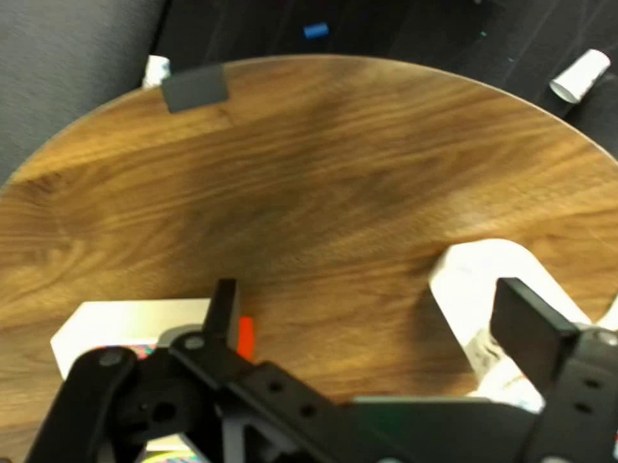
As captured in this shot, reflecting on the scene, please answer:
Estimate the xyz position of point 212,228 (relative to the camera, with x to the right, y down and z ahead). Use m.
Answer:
(-0.086, -0.003, 0.412)

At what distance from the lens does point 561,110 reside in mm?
1452

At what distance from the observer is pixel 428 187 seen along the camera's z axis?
38.8 cm

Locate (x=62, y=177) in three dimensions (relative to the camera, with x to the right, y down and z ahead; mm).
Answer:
(-214, -47, 397)

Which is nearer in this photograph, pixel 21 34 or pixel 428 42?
pixel 21 34

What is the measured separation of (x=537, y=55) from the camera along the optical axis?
1.399 metres

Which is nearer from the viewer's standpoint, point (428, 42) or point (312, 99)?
point (312, 99)

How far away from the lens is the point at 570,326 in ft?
0.434

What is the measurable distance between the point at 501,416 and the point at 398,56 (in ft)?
4.640

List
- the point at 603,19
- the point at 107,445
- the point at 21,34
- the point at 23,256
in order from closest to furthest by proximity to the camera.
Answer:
the point at 107,445
the point at 23,256
the point at 21,34
the point at 603,19

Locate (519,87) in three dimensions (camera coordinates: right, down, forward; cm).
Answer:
(61.7, -42.5, 143.9)

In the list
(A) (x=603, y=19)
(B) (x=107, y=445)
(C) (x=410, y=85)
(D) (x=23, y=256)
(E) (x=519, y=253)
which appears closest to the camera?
(B) (x=107, y=445)

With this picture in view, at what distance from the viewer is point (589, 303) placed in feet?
1.409

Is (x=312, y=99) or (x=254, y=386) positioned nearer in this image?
(x=254, y=386)

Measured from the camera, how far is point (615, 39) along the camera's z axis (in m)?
1.376

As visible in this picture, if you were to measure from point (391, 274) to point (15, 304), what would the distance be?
0.370 metres

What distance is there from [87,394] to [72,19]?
1.050 meters

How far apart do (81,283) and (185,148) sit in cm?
17.7

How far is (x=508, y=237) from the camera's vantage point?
1.328 ft

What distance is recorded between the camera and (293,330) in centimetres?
45.6

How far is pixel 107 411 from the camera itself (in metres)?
0.089

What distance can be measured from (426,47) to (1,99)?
1099mm

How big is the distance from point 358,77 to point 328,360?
269 millimetres
